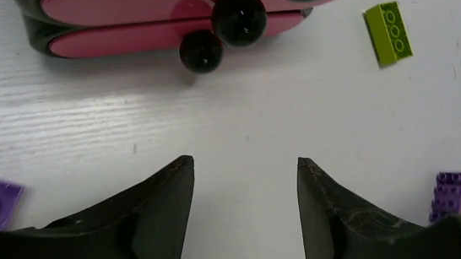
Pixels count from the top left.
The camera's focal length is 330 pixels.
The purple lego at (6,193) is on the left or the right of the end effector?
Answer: Left, no doubt.
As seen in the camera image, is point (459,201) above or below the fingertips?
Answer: In the camera image, point (459,201) is below the fingertips.
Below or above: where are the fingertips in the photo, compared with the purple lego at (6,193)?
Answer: In the photo, the fingertips are above the purple lego at (6,193).
